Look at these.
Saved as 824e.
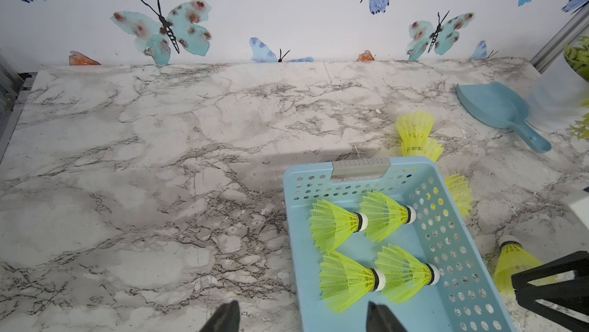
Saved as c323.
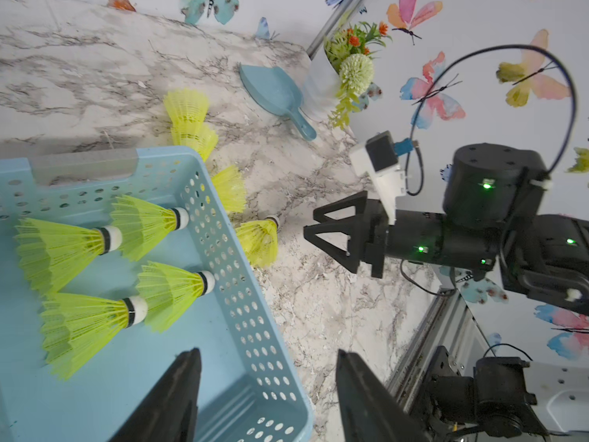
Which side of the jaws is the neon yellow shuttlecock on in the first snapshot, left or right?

right

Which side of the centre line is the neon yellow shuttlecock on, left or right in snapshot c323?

left

